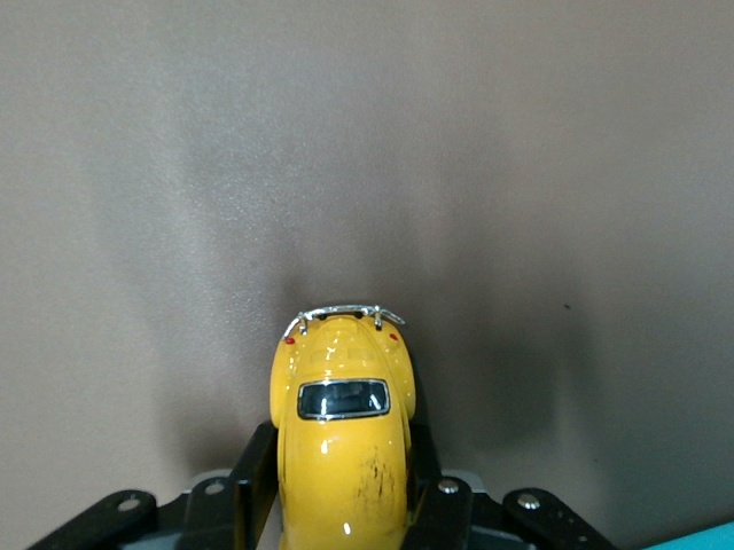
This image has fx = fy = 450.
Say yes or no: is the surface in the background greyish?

Yes, it is greyish.

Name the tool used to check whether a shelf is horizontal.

a spirit level

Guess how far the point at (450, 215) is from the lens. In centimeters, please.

The z-distance from the camera to the point at (450, 215) is 15 cm.

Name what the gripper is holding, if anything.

a yellow toy car

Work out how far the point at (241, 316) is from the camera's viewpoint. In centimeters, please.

Measured from the camera, the point at (241, 316) is 15 cm away.

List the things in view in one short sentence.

A yellow toy car, black gripper fingers with metal screws, a grey surface and a bit of turquoise at the corner are in view.

